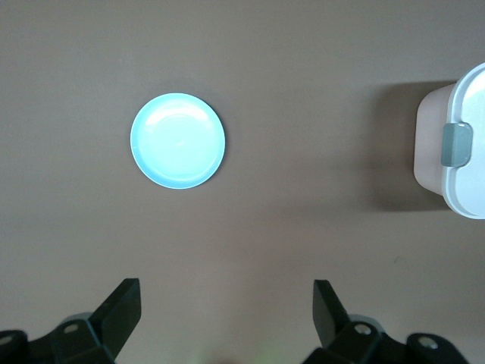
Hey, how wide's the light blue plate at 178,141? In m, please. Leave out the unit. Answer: 0.185
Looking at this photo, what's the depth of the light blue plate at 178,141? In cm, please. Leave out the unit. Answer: 58.3
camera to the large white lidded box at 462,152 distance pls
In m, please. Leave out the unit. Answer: 0.433
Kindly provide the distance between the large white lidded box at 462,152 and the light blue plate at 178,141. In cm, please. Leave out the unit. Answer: 48.1
